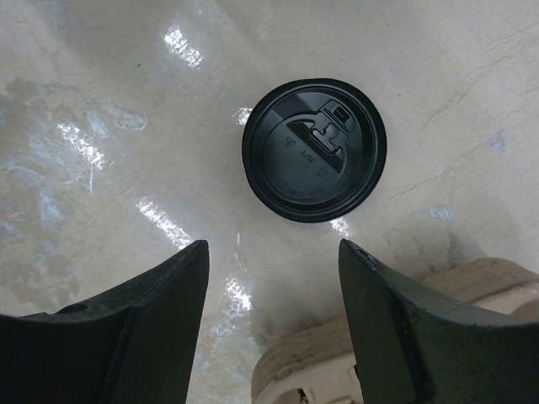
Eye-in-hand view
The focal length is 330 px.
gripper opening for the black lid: 4 in.
